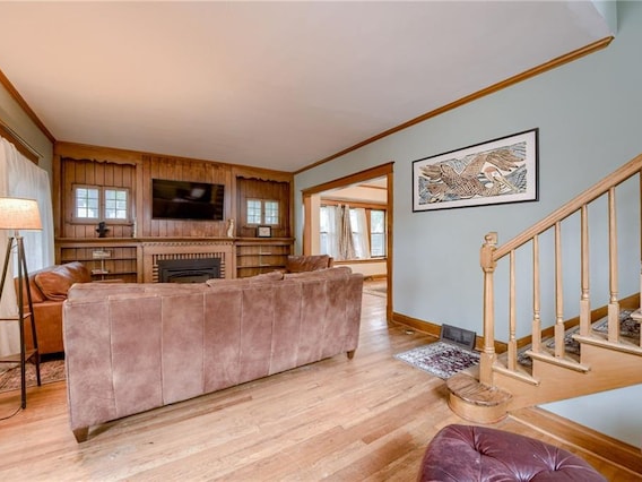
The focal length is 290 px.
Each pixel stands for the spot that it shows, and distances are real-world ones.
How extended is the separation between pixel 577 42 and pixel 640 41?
36 cm

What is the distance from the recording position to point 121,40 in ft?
7.07

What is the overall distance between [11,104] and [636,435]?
5526 millimetres

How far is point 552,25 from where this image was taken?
2102 mm

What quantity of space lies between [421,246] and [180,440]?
3077 millimetres

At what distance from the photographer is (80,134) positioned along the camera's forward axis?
4.13 meters

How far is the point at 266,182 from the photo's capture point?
21.4ft

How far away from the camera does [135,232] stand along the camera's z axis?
5028mm

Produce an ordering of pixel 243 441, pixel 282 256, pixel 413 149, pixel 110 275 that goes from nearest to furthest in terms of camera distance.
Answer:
pixel 243 441 → pixel 413 149 → pixel 110 275 → pixel 282 256

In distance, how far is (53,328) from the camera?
2.66m

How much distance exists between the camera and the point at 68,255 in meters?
4.65

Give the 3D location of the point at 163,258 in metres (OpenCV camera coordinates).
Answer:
(-2.82, 0.31, 5.15)

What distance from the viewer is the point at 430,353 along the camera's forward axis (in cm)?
297

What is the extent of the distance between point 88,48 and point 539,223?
3.47 metres

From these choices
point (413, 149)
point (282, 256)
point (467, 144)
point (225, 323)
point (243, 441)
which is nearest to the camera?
point (243, 441)

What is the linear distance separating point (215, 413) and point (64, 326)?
105 centimetres

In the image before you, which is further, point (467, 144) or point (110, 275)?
point (110, 275)

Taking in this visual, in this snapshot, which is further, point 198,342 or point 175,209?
point 175,209

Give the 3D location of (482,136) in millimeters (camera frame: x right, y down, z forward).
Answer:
(1660, -1080, 3036)

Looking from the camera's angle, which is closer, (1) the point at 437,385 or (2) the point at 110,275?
(1) the point at 437,385

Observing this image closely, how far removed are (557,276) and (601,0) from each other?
1.93 m

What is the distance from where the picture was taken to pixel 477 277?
309cm

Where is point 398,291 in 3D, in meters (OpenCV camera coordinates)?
(1.05, 0.69, 3.99)
